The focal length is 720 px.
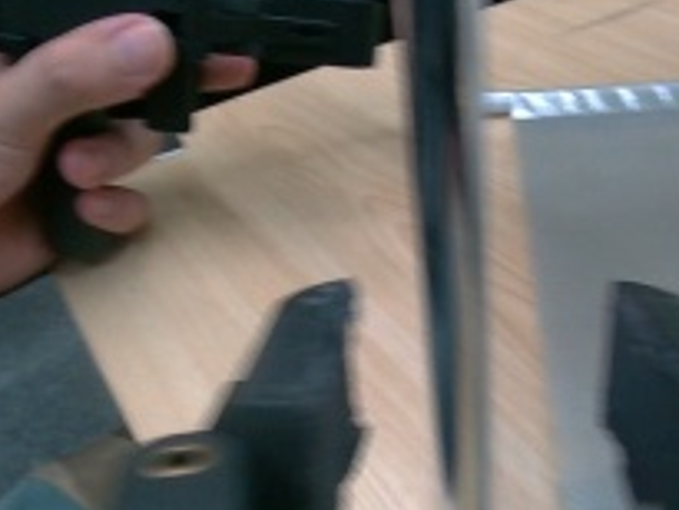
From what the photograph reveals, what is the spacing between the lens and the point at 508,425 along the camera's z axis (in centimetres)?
20.8

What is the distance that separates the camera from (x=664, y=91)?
14.06 inches

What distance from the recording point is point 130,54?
0.24 m

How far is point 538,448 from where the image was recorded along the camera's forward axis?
19.9cm

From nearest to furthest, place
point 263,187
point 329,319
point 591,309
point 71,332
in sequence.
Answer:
point 329,319 → point 591,309 → point 263,187 → point 71,332

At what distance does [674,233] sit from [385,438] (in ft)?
0.46

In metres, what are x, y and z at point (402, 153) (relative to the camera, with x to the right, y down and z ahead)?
(0.031, -0.048, 0.350)

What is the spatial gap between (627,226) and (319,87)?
0.21 m

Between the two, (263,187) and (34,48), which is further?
(263,187)

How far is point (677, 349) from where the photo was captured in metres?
0.08

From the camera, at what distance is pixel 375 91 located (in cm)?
41.1

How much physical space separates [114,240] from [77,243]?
1.6 centimetres

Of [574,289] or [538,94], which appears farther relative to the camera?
[538,94]

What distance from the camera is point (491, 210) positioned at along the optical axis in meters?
0.30

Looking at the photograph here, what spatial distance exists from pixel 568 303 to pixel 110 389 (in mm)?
160

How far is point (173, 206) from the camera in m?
0.34

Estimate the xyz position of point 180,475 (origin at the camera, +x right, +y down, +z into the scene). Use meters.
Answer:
(-0.014, 0.020, 0.066)

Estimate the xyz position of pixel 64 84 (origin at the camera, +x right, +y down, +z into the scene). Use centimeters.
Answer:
(-8.5, -5.3, 24.1)

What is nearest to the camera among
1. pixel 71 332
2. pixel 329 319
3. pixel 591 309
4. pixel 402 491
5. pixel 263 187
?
pixel 329 319

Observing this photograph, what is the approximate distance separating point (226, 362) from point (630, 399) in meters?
0.18

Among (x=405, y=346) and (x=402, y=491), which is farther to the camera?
(x=405, y=346)

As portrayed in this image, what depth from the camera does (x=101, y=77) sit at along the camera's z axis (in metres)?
0.24

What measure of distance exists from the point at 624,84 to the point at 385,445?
0.829 feet
